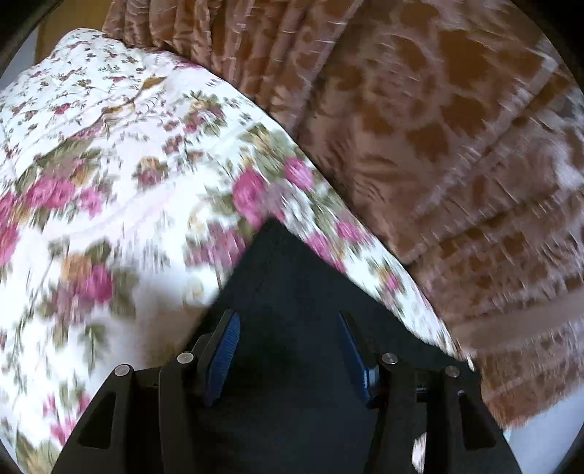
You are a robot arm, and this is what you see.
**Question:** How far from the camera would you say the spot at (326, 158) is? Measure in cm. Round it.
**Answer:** Approximately 30 cm.

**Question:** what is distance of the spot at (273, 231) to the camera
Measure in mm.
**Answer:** Approximately 231 mm.

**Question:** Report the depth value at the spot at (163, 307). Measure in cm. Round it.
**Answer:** Approximately 16 cm.

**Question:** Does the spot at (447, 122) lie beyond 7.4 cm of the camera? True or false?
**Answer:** True.

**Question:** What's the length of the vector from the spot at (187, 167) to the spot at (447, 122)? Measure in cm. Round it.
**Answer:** Approximately 27 cm.

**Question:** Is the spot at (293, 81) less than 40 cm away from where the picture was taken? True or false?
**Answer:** True.

